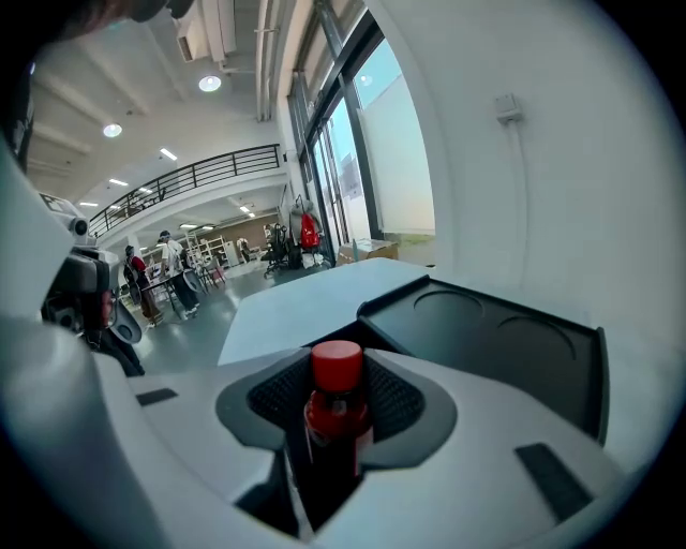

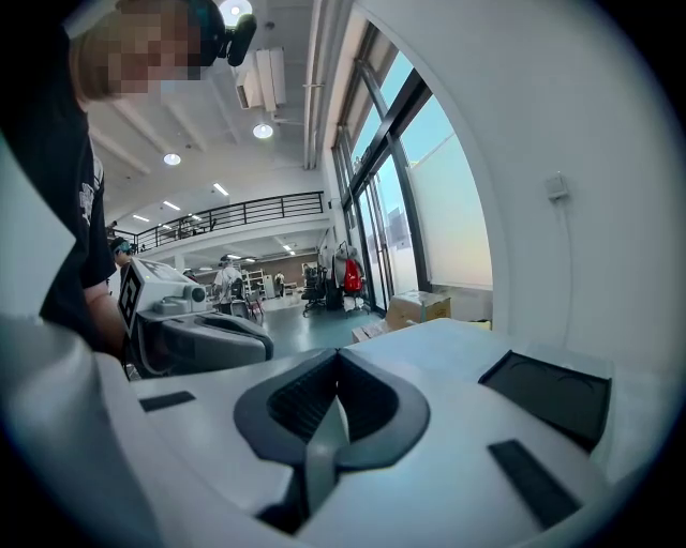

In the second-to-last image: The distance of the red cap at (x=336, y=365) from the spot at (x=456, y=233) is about 73.1 centimetres.
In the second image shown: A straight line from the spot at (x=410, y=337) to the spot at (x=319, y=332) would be 243.2 centimetres long.
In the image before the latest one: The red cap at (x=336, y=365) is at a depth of 8.9 centimetres.
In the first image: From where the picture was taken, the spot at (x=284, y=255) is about 422.3 centimetres away.
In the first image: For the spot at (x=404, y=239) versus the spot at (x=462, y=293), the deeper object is the spot at (x=404, y=239).
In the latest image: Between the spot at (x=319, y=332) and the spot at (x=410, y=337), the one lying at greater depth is the spot at (x=319, y=332).
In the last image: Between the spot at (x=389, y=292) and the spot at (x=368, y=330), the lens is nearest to the spot at (x=368, y=330).
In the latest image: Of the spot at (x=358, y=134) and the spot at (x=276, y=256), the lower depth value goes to the spot at (x=358, y=134).
